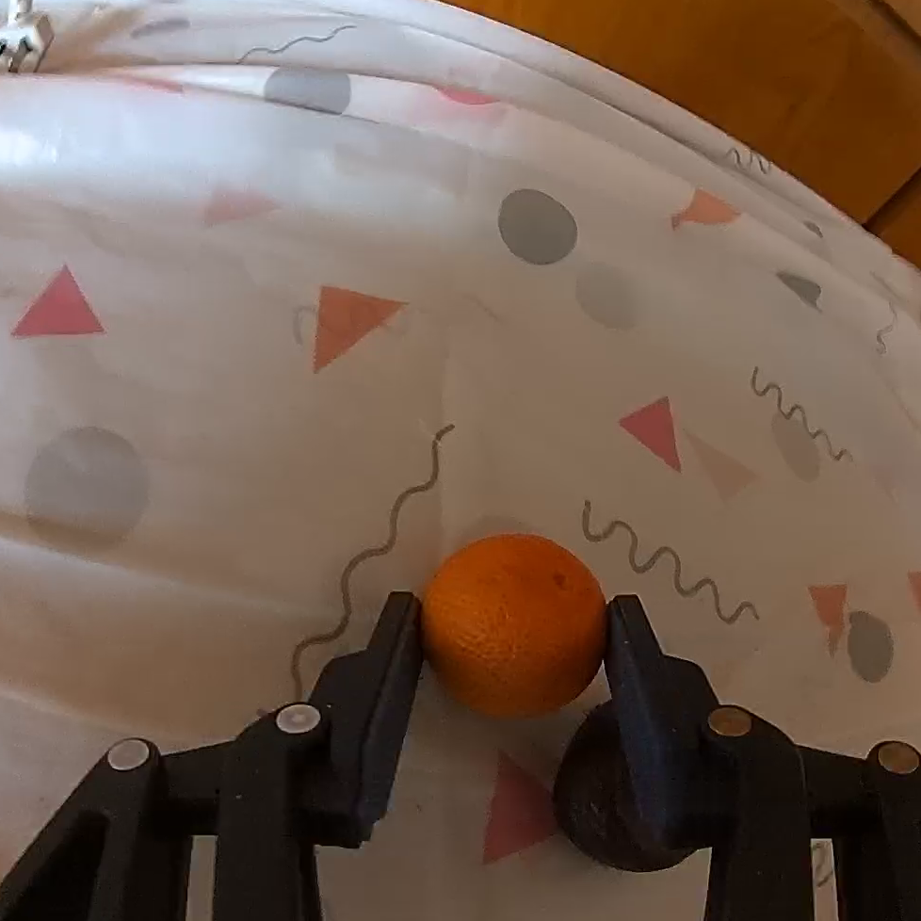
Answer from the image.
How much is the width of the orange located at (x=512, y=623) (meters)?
0.036 meters
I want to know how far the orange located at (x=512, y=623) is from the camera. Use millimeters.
103 millimeters
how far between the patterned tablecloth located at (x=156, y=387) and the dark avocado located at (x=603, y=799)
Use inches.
5.4 inches
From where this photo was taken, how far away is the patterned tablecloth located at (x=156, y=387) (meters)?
0.121 meters
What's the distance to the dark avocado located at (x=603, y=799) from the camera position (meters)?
0.105 meters
